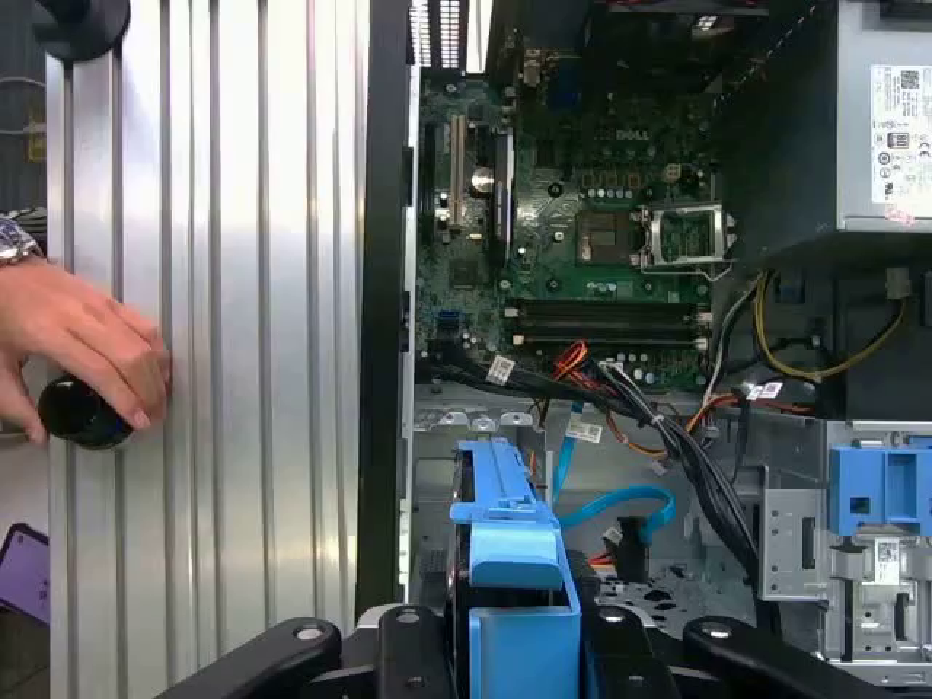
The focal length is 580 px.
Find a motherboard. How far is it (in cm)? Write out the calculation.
Position in the image: (571, 224)
Opposite edges: (554, 358), (580, 96)
Apparent span = √((580 − 554)² + (358 − 96)²) = 263 px
Physical span ≈ 21.0 cm
Distance = focal length × physical span ÷ apparent span = 580 × 21.0 ÷ 263 = 46.3 cm
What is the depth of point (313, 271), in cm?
47.8
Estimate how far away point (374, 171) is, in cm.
29.5
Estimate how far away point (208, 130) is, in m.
0.473
